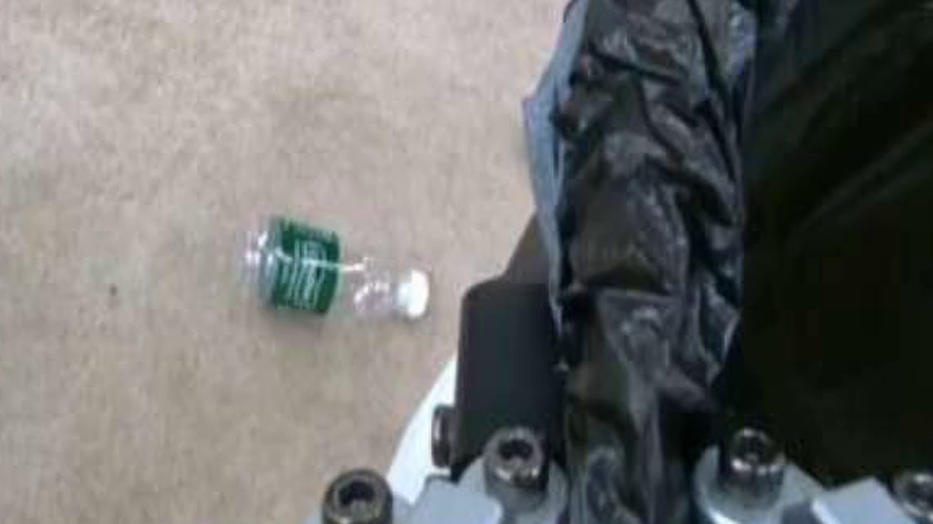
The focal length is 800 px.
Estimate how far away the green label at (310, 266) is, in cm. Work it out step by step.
True span: about 5.6 cm
Edge pixels: (271, 266), (339, 266)
Span in the image = 339 - 271 = 68 px
Depth = focal length * true span / span in the image = 800 * 5.6 / 68 = 65.9 cm
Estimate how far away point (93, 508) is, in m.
0.548
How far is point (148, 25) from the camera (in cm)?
80.9
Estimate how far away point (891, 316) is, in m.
0.209
